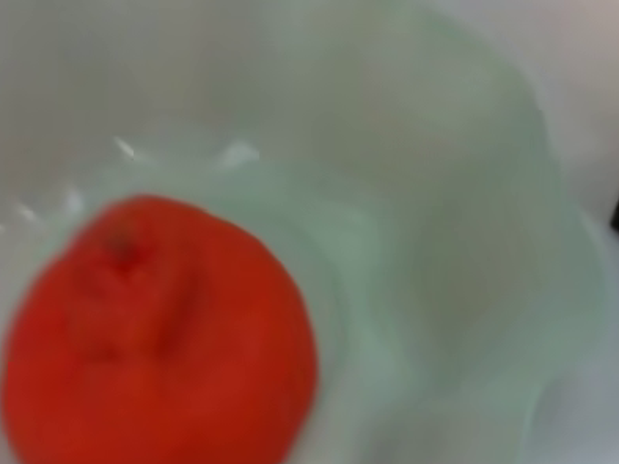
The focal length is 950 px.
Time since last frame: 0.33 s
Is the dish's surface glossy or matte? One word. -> Glossy
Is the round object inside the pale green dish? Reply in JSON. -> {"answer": true}
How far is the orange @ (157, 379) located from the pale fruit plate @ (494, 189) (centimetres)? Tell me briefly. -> ~10.3 centimetres
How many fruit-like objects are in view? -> Just one
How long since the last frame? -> It has been 0.33 s since the last frame.
